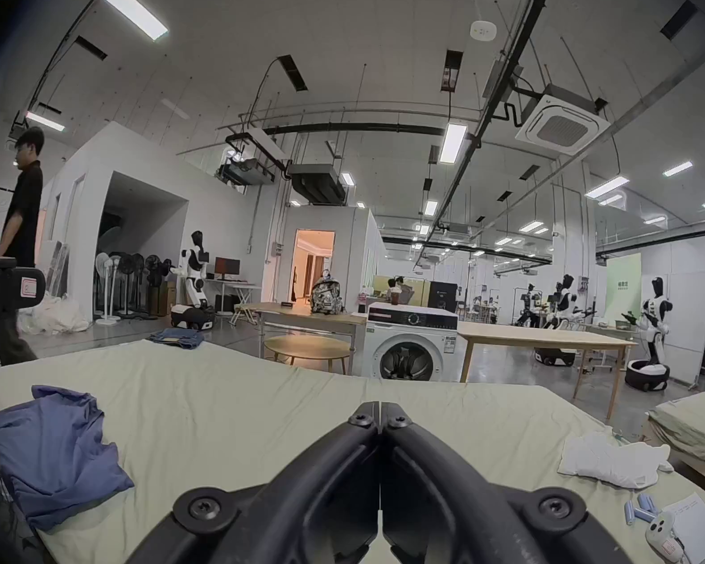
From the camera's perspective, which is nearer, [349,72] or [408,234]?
[349,72]

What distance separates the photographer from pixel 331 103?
526.8 centimetres

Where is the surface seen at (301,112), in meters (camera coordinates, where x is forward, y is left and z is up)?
(5.620, 1.425, 4.392)

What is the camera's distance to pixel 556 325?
11.160 ft

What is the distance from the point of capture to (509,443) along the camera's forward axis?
51.9cm

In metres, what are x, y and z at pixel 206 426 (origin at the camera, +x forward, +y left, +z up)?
(0.520, 0.388, -0.365)

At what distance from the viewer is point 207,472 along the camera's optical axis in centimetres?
36.4

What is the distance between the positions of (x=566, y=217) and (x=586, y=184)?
140.6 centimetres

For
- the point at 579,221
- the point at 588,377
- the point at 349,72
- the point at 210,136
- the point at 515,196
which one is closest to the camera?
the point at 588,377

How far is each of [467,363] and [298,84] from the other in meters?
6.34

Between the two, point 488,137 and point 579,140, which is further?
point 488,137

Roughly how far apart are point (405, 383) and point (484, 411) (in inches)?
15.04

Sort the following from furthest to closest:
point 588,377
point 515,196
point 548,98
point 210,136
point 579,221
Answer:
1. point 515,196
2. point 210,136
3. point 579,221
4. point 588,377
5. point 548,98

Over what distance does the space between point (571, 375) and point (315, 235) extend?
6967mm

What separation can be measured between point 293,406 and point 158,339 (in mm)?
844

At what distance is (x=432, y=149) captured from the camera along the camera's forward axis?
6.79m

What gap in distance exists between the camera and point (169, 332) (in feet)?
3.71

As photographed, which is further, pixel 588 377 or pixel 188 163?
pixel 188 163

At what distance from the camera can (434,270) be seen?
8.12m

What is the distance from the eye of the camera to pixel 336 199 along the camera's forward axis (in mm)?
6669

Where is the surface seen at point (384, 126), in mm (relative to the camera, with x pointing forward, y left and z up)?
(3950, -498, 2757)

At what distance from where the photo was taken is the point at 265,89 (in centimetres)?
487.8

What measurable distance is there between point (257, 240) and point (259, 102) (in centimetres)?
373.7
